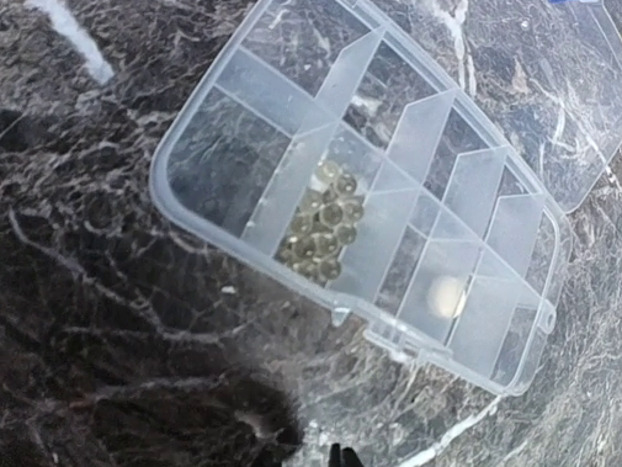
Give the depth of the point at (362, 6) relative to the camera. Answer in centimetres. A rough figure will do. 11
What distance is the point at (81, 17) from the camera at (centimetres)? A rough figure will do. 7
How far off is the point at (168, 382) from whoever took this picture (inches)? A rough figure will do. 3
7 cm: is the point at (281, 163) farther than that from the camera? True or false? True
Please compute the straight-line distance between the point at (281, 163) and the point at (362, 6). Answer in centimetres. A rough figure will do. 6
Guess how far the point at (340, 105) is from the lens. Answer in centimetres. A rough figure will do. 11
